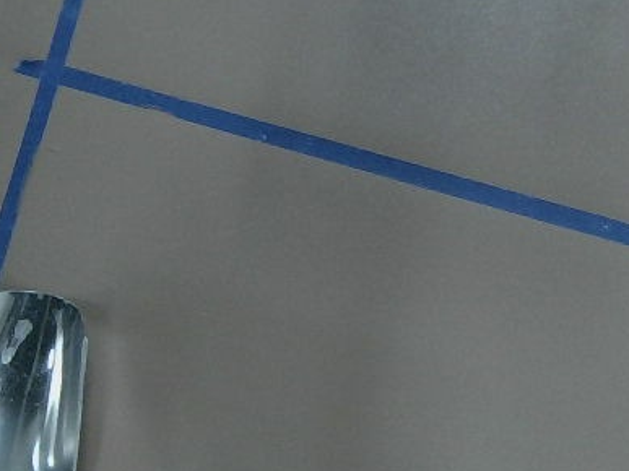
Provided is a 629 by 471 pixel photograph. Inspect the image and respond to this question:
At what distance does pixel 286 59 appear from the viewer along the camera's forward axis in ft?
1.236

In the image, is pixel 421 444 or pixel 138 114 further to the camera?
pixel 138 114

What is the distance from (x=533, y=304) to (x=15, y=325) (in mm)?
252

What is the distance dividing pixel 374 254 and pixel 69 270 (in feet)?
0.505

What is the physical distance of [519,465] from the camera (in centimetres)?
35.3

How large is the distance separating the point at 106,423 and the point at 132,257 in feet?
0.276

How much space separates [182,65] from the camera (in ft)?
1.252

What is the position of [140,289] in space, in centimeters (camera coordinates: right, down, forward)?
(-8.7, 2.7, 37.7)

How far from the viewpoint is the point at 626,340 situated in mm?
352

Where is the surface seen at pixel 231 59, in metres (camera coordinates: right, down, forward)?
(-0.041, -0.088, 0.379)

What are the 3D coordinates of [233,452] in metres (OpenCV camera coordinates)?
(-0.040, 0.107, 0.367)

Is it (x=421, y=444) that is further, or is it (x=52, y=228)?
(x=52, y=228)

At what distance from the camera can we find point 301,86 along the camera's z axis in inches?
14.77

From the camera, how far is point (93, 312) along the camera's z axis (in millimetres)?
380

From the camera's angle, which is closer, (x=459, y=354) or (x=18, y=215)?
(x=459, y=354)

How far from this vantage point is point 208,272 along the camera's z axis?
37.4cm

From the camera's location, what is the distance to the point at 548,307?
356 mm

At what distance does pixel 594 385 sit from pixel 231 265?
0.185 m

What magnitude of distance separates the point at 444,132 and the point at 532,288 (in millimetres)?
87

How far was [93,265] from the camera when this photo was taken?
1.250 feet

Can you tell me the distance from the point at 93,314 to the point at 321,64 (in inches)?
6.65
